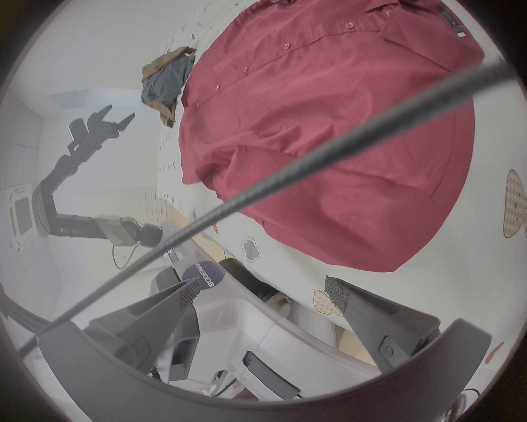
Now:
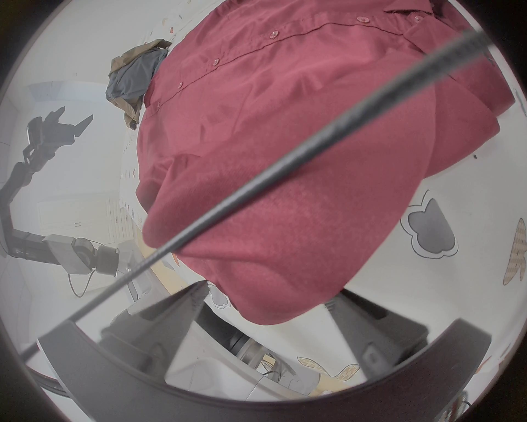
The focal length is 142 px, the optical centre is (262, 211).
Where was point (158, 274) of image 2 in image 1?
[198, 242]
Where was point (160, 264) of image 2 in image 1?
[199, 235]
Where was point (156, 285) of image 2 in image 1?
[196, 249]
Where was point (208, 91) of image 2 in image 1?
[243, 93]
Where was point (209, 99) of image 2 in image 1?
[244, 99]
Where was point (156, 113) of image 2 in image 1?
[196, 112]
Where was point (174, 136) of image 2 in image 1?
[217, 128]
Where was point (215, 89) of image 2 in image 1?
[248, 92]
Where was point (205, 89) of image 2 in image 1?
[240, 92]
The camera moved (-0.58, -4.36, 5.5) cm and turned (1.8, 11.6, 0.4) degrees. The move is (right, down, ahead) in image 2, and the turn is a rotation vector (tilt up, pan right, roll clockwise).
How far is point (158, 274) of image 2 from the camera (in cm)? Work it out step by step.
Same point in image 1: (198, 242)
Lens distortion: too large to triangulate
Estimated depth ≈ 26.2 cm
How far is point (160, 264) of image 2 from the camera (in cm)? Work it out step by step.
Same point in image 1: (199, 235)
Lens distortion: too large to triangulate
Estimated depth ≈ 30.2 cm
